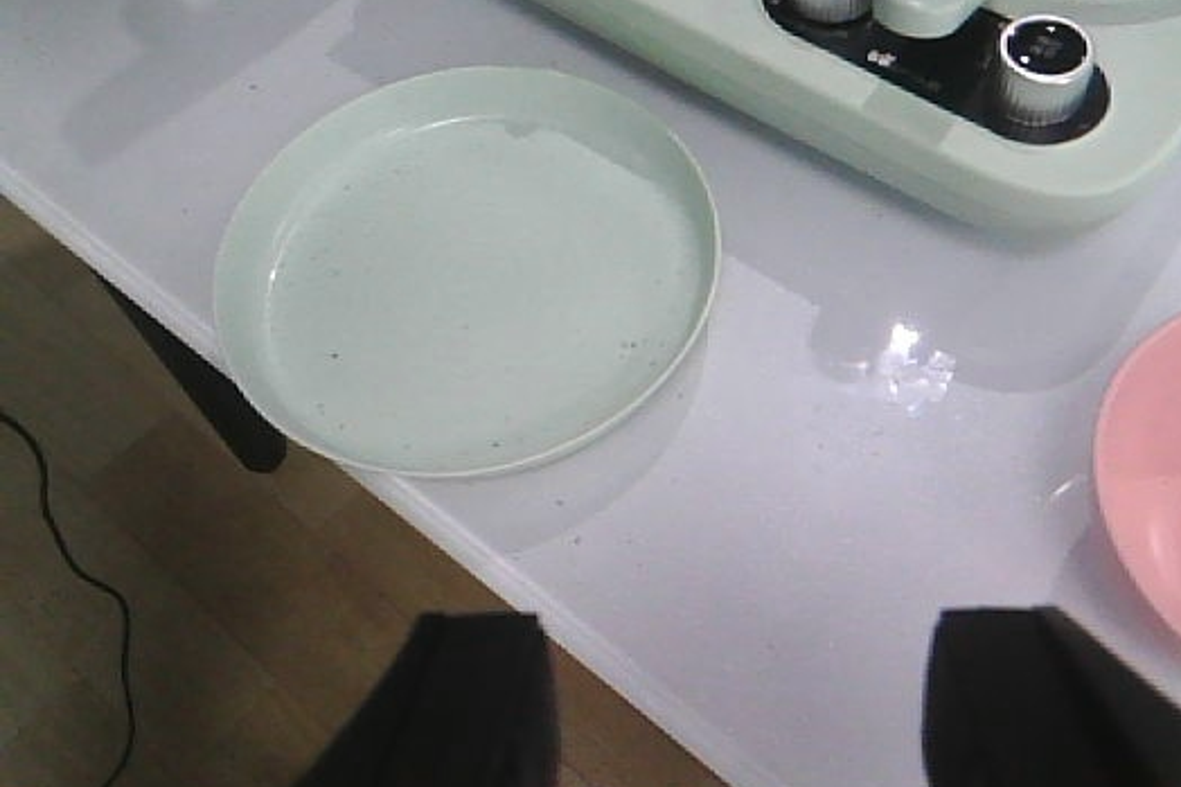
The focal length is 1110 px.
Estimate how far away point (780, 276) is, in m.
0.428
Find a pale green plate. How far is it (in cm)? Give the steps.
Pixel: (467, 271)
Edge pixels: (217, 271), (715, 271)
Size in the image = 715 - 217 = 498 px
Real size ≈ 18.3 cm
Depth = focal length × real size / size in the image = 1110 × 18.3 / 498 = 40.8 cm
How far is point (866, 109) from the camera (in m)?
0.388
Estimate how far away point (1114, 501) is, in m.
0.338
